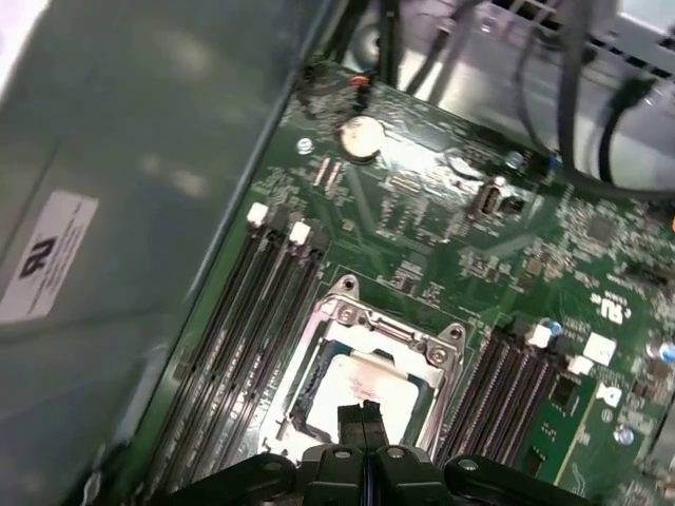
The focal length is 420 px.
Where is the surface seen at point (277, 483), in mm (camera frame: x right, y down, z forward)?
(-14, 54, 100)

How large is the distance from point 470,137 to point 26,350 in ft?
0.625

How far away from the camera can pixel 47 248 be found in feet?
0.289

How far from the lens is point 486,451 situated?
19.3cm

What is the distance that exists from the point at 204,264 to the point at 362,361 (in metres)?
0.085

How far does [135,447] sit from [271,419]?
0.067m

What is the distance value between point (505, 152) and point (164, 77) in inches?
6.26

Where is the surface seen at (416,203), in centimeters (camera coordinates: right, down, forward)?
(3.9, -2.6, 20.1)

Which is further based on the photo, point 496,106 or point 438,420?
point 496,106

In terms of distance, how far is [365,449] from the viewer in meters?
0.117

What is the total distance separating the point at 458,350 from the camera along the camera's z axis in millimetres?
196

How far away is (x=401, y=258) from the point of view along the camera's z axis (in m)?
0.200

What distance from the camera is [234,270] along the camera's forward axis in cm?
19.7

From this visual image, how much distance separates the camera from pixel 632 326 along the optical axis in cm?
19.8

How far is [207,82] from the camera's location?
123 millimetres

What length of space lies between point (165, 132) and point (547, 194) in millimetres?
172

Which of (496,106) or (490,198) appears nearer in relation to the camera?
(490,198)

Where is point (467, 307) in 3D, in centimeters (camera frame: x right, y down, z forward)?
(6.3, 2.4, 19.9)

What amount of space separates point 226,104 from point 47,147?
0.076m

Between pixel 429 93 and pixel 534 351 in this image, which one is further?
pixel 429 93

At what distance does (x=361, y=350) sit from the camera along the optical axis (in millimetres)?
191
